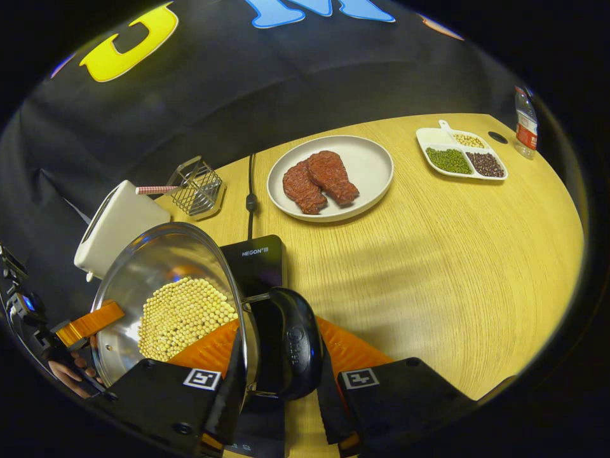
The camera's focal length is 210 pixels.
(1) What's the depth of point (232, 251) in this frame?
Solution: ~22.9 centimeters
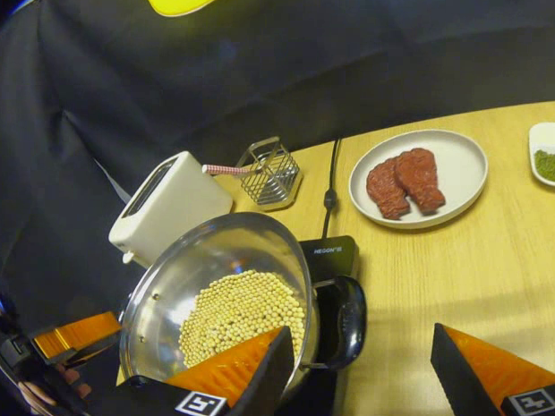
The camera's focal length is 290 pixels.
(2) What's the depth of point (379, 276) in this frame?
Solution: ~31.8 centimeters
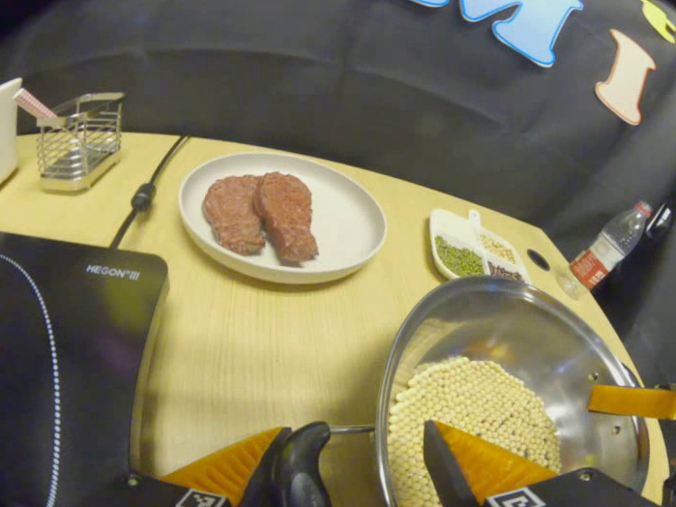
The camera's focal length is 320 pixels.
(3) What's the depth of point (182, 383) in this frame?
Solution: ~14.6 centimeters
